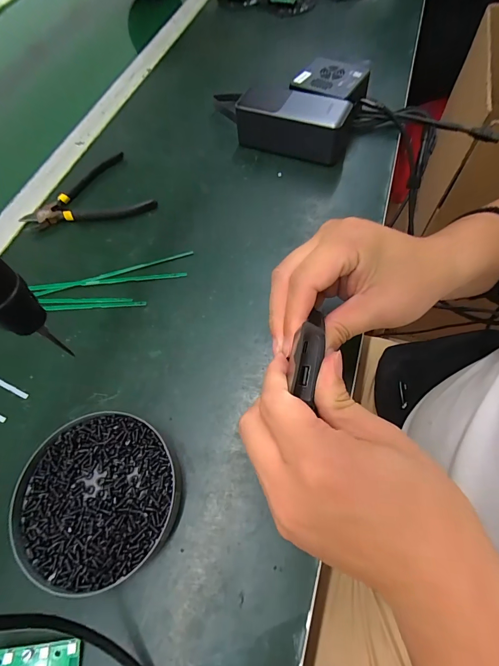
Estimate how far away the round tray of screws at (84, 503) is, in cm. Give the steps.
Opposite edges: (91, 413), (91, 596)
Real size across the view ≈ 13.3 cm
Size in the image = 596 − 413 = 183 px
Focal length ≈ 330 px
Depth = focal length × real size / size in the image = 330 × 13.3 / 183 = 24.0 cm
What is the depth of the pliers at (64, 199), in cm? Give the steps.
Opposite edges: (22, 223), (123, 153)
Real size across the view ≈ 14.8 cm
Size in the image = √((123 − 22)² + (223 − 153)²) = 123 px
Depth = focal length × real size / size in the image = 330 × 14.8 / 123 = 39.7 cm
